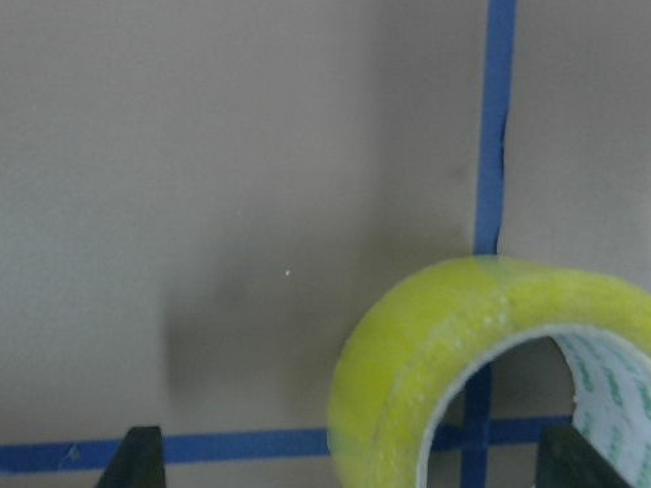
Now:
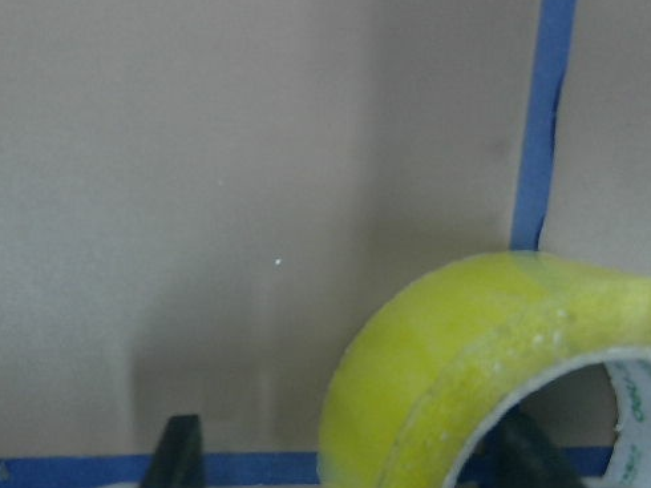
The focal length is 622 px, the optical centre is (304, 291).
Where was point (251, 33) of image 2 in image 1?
[257, 96]
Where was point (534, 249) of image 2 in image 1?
[493, 253]
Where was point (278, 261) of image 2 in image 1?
[287, 272]
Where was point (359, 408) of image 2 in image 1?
[357, 386]
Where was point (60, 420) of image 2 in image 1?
[118, 410]
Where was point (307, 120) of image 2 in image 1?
[304, 160]
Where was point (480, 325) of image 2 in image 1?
[445, 312]
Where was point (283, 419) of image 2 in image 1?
[297, 402]
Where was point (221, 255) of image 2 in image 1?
[241, 271]
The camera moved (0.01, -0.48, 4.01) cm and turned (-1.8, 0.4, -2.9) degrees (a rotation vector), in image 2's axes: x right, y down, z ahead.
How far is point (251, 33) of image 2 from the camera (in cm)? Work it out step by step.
In image 1: (257, 96)
Lens distortion: small
Corrected for the turn = (257, 96) rotated by (1.8, -0.4, 2.9) degrees = (263, 72)
Shift in y = 72 - 33 = 39 px
Pixels from centre = 72 - 291 = -219 px
Depth = (focal length · move down - pixels from centre · move ahead) / shift = (622 · (-0.48) - (-219) · 4.01) / 39 = (-298.56 - (-878.19)) / 39 = 579.63 / 39 = 14.9 cm
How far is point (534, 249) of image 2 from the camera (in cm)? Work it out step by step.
In image 1: (493, 253)
Lens distortion: small
Corrected for the turn = (493, 253) rotated by (1.8, -0.4, 2.9) degrees = (491, 243)
Shift in x = 491 - 534 = -43 px
Pixels from centre = 491 - 304 = 187 px
Depth = (focal length · move right - pixels from centre · move ahead) / shift = (622 · 0.01 - 187 · 4.01) / (-43) = (6.22 - 749.87) / (-43) = -743.65 / (-43) = 17.3 cm
